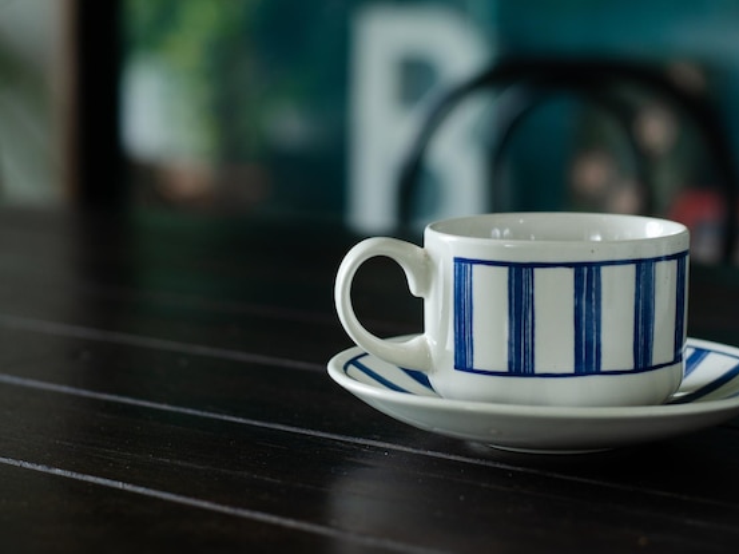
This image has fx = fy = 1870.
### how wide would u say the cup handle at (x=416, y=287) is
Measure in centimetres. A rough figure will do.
3 centimetres

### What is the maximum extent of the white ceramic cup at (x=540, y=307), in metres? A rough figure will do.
0.11 metres

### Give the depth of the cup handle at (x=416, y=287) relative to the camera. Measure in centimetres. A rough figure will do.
60 centimetres

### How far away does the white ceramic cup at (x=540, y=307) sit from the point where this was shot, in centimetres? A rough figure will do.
57 centimetres

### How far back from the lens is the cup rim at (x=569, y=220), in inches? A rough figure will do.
25 inches

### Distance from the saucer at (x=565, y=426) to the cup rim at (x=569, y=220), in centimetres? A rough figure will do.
11 centimetres

